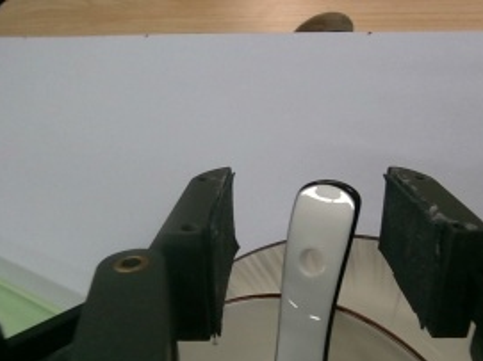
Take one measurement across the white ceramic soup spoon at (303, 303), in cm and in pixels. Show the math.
Actual size ≈ 1.4 cm
Edges: (280, 299), (332, 308)
Size in the image = √((332 − 280)² + (308 − 299)²) = 53 px
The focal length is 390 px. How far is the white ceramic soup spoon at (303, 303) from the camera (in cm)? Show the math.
Depth = focal length × actual size ÷ size in the image = 390 × 1.4 ÷ 53 = 10.3 cm
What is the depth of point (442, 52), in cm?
21.1
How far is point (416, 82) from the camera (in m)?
0.210
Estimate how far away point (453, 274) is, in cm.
7.9
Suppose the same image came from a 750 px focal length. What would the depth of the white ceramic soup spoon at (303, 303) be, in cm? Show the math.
Depth = focal length × actual size ÷ size in the image = 750 × 1.4 ÷ 53 = 19.8 cm
